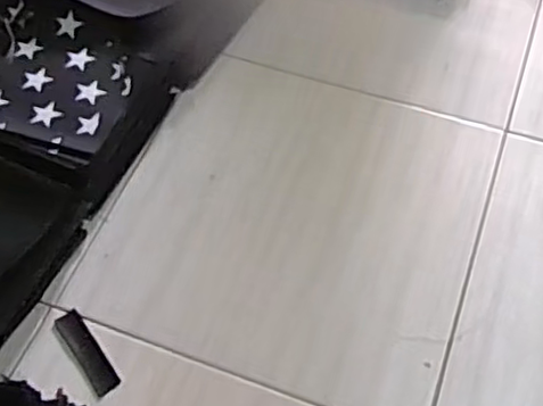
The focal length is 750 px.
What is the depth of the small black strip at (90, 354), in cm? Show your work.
Opposite edges: (61, 314), (110, 393)
Real size ≈ 9.4 cm
Size in pixels = √((110 - 61)² + (393 - 314)²) = 93 px
Distance = focal length × real size / size in pixels = 750 × 9.4 / 93 = 75.8 cm
